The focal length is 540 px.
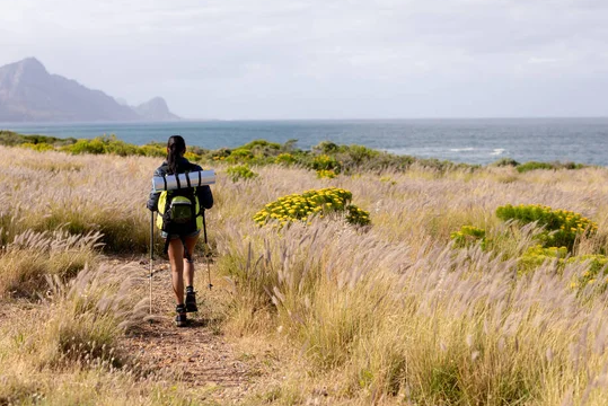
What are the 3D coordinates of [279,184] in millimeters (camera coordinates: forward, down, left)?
(11230, -383, 512)

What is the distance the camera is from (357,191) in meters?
11.1

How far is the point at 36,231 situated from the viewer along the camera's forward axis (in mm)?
7173

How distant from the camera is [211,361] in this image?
4216 mm

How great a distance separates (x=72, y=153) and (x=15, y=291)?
1593 centimetres

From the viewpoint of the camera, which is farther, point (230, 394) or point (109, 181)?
point (109, 181)

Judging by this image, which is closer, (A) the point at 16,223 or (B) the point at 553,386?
(B) the point at 553,386

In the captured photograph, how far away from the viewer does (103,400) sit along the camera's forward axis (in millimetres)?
2939

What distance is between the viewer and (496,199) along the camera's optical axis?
1018 cm

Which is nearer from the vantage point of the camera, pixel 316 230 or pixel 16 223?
pixel 316 230

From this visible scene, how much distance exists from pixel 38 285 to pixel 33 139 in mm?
32331

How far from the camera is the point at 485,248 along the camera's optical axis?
6880mm

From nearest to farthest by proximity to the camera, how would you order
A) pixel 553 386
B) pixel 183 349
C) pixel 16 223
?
pixel 553 386 → pixel 183 349 → pixel 16 223

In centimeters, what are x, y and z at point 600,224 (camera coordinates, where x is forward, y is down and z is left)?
(915, 37, -498)

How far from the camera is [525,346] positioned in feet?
10.8

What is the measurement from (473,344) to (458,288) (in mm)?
375

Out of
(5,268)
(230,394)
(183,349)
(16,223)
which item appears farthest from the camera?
(16,223)

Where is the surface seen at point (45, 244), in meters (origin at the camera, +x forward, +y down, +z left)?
(5.73, 0.43, 2.72)

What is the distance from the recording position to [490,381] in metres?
3.25

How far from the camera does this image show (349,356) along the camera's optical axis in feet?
12.5

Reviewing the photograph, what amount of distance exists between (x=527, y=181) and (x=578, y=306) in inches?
716

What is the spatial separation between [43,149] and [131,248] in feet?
50.6

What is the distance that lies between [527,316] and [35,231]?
20.2 feet
